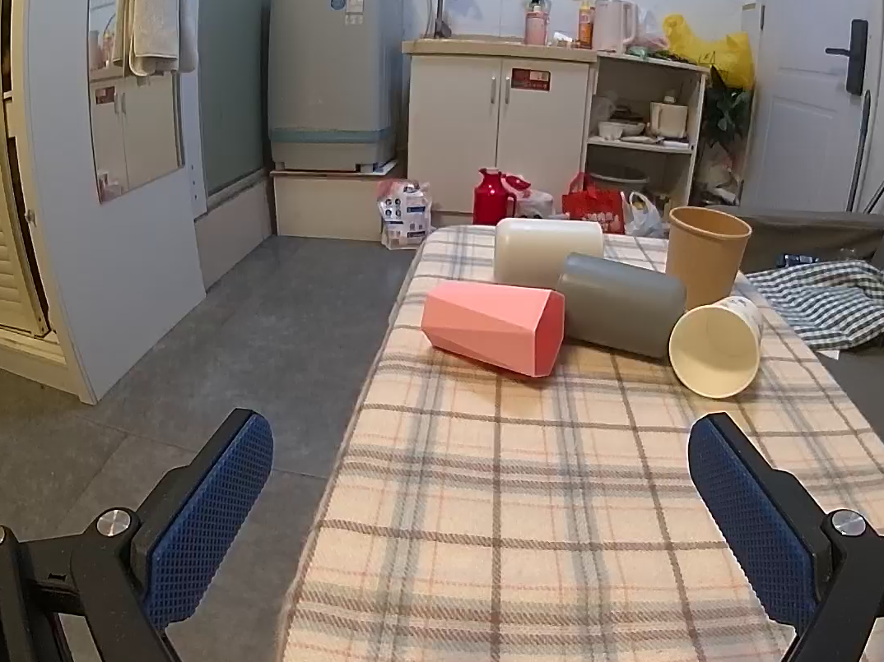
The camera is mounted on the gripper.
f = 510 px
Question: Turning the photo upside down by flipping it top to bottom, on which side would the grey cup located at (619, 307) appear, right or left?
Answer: Right

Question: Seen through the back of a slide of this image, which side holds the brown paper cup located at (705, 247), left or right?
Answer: Left

